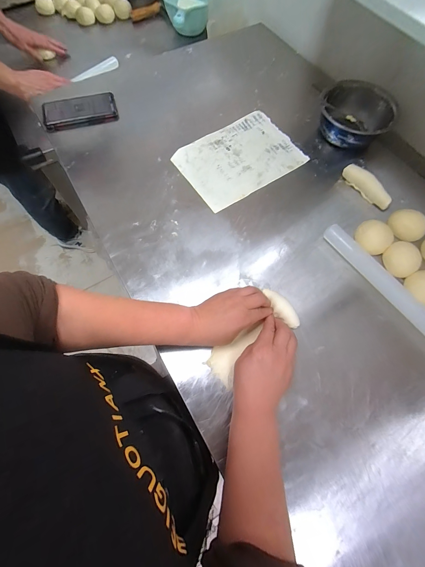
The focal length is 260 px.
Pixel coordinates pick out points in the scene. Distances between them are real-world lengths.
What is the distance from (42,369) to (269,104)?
29.00 inches

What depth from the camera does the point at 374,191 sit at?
1.686 feet

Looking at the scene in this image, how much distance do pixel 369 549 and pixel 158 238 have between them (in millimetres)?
537

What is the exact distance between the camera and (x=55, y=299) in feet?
0.917

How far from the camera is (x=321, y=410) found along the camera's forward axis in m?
0.382

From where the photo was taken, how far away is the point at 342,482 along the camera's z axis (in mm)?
349

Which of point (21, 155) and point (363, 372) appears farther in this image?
point (21, 155)

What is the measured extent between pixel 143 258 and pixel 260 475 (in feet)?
1.196

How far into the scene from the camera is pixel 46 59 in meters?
0.848

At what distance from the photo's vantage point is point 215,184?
0.531 metres

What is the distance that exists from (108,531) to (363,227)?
0.530 meters

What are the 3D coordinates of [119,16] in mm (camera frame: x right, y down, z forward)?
(-347, -990, 959)

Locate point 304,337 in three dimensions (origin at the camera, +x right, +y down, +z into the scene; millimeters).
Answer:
(152, 88, 425)

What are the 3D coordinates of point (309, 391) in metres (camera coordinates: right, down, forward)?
(0.147, 0.163, 0.391)

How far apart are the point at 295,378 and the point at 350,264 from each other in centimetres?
23.0

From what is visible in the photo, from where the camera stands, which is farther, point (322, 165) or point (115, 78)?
point (115, 78)

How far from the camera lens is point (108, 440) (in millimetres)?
199

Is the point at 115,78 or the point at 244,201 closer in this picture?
the point at 244,201

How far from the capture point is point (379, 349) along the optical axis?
0.424m

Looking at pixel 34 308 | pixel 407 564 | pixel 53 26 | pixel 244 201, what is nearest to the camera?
pixel 34 308

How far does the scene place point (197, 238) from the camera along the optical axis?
48.7 centimetres

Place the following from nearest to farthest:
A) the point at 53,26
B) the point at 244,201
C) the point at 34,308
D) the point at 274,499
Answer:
the point at 34,308
the point at 274,499
the point at 244,201
the point at 53,26

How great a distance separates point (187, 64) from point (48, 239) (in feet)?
4.016
